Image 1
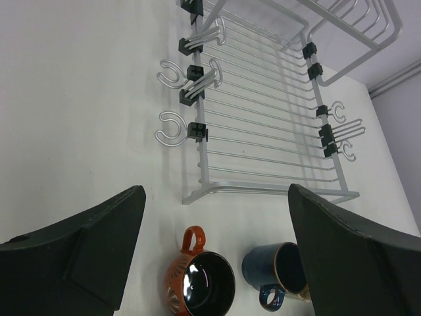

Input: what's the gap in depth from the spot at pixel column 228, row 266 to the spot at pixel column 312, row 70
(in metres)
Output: 0.259 meters.
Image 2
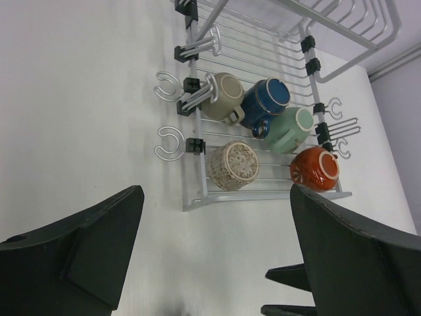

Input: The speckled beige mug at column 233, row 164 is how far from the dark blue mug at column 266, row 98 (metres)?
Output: 0.114 meters.
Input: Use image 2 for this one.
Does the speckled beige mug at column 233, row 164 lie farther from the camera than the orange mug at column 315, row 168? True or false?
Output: False.
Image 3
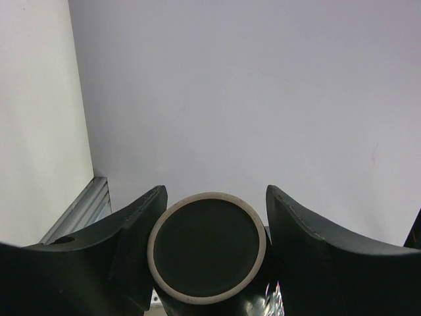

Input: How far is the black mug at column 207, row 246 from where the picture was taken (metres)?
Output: 0.107 meters.
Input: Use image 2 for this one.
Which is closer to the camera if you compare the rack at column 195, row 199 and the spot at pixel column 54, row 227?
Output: The spot at pixel column 54, row 227.
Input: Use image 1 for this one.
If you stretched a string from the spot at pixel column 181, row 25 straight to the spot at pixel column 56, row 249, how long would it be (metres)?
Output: 0.526 meters.
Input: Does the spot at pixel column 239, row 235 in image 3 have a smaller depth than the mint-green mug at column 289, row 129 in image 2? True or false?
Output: True.
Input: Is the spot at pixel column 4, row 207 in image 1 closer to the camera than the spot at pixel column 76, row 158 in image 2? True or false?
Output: True.
